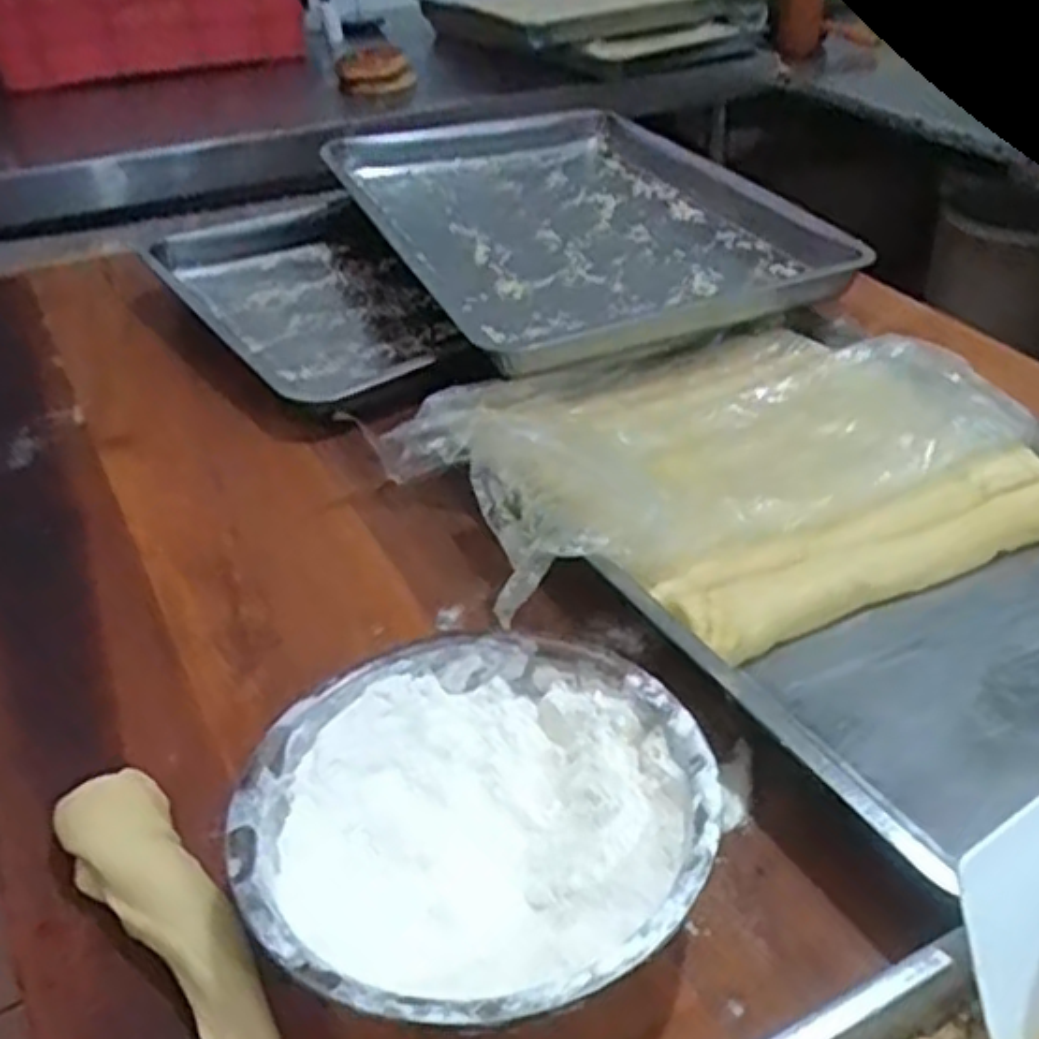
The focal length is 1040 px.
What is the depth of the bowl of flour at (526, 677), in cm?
51.4
